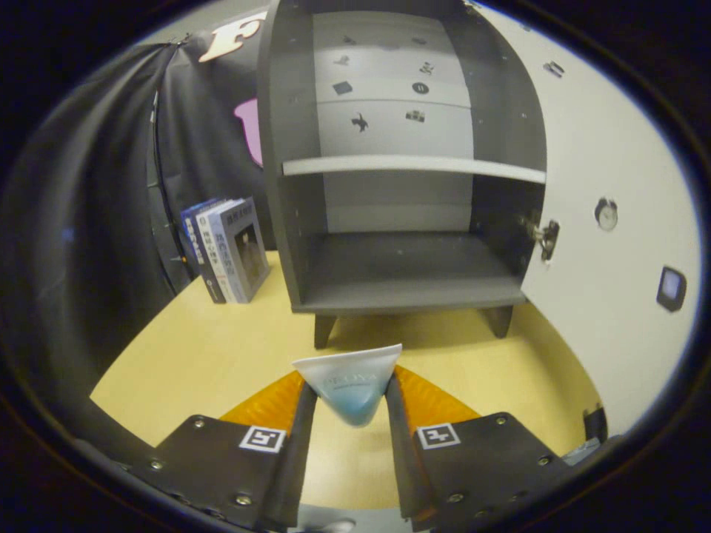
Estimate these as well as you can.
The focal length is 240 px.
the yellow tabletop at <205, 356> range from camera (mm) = 358
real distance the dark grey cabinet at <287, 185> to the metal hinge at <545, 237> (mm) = 342
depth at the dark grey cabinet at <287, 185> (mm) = 275
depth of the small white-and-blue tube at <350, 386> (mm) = 112
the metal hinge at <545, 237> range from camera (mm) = 248
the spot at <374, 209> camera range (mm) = 520
